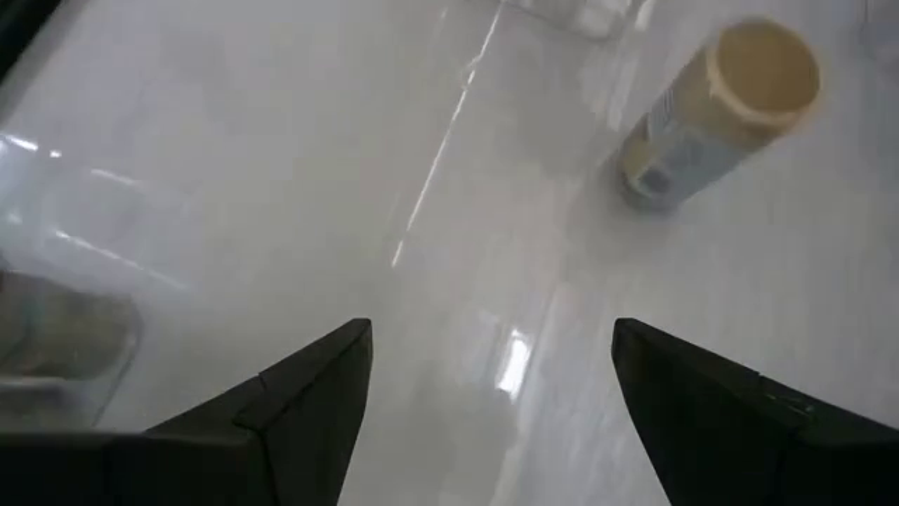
how much to move the arm left or right and up or down so it lines up with the tan-lidded jar
(Unit: centimeters) No need to be exact. Leave out the unit. Positive means right and down.
Answer: (11, -5)
How far to go forward till I'm level with the tan-lidded jar (centimeters)? No need to be exact. Leave out the unit.
Answer: 13
